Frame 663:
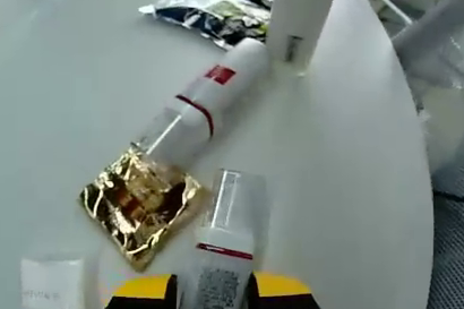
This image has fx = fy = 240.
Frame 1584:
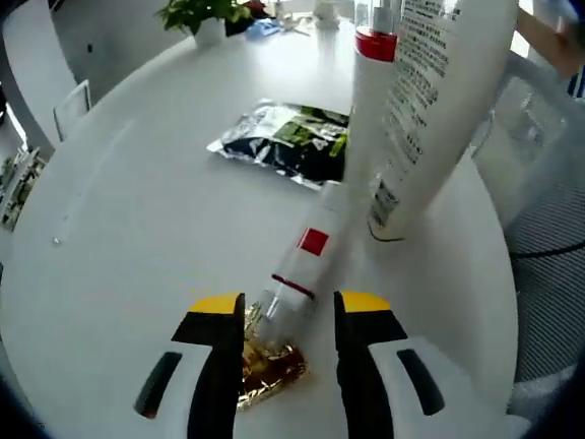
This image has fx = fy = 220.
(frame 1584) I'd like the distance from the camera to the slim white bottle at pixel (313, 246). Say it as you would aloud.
thirteen centimetres
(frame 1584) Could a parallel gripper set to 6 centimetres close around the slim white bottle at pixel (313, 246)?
yes
